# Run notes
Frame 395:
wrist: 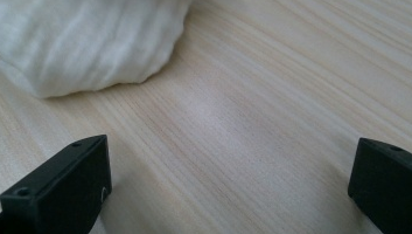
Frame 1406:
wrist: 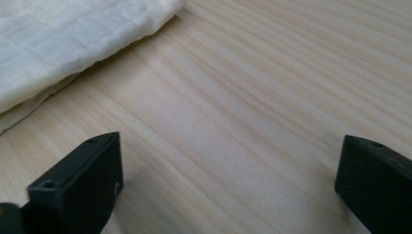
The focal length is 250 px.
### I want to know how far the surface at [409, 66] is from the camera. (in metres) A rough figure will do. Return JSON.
{"value_m": 0.13}

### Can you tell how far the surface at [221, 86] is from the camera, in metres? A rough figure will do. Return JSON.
{"value_m": 0.13}

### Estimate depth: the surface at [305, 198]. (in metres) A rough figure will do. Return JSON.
{"value_m": 0.10}

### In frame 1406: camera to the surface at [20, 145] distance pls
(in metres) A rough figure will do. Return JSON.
{"value_m": 0.11}

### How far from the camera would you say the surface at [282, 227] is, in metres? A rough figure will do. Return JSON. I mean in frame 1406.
{"value_m": 0.09}

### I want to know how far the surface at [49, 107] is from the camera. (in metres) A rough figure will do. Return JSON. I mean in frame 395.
{"value_m": 0.12}

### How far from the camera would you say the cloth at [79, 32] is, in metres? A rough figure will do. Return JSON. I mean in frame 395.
{"value_m": 0.10}

